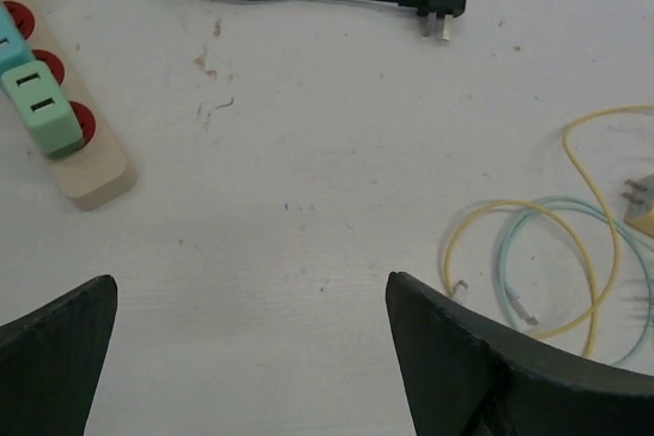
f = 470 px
Question: If this image were projected onto a see-through screen, is the plug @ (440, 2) on the left or right for viewers behind the screen?
1: right
2: left
Answer: 2

Question: After a vertical cut through the gripper's center, which piece, right or left, should I keep to hold on to the plug?
1: left
2: right
Answer: 2

